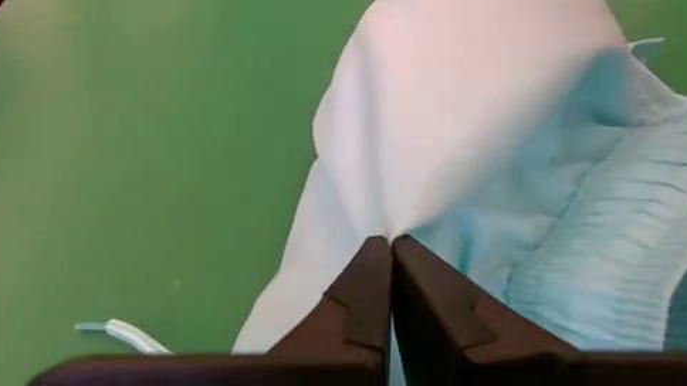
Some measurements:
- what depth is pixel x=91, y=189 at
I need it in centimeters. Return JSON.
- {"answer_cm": 22.6}
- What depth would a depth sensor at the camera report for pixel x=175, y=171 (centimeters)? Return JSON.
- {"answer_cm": 23.2}
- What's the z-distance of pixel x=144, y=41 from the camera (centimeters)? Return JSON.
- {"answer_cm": 26.7}
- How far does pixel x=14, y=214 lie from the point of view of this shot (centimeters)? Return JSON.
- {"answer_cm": 21.7}
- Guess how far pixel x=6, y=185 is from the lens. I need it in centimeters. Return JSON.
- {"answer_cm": 22.3}
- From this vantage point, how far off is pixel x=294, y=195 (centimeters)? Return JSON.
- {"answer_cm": 23.0}
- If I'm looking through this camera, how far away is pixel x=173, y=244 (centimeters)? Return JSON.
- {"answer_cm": 21.6}
